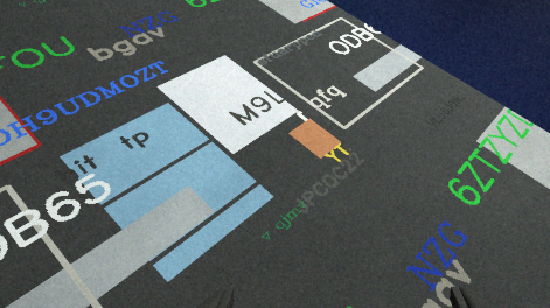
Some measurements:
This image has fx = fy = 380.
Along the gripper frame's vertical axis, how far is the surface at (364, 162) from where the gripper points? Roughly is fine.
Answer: 1 cm up
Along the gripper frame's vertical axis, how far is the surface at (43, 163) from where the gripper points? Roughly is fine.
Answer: 2 cm up
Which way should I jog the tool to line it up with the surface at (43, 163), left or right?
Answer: Left
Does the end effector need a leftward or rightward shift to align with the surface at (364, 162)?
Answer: Right
